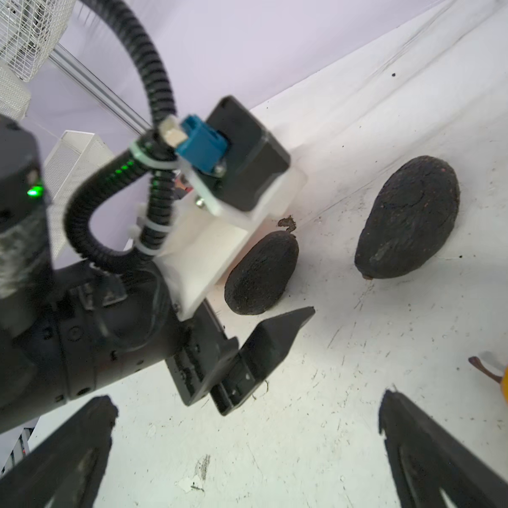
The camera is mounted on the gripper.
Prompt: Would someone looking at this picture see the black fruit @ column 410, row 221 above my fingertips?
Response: Yes.

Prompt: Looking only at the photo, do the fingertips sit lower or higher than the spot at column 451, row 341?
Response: The fingertips are lower in the photo.

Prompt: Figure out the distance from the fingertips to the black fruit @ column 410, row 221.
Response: Around 16.5 centimeters, I'd say.

